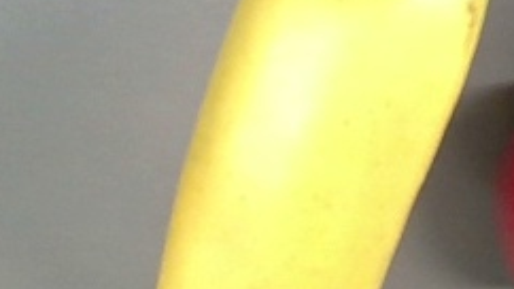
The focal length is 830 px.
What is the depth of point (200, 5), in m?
0.275
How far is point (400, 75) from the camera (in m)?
0.114
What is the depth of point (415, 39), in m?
0.112
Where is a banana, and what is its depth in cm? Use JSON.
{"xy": [355, 26], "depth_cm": 11.1}
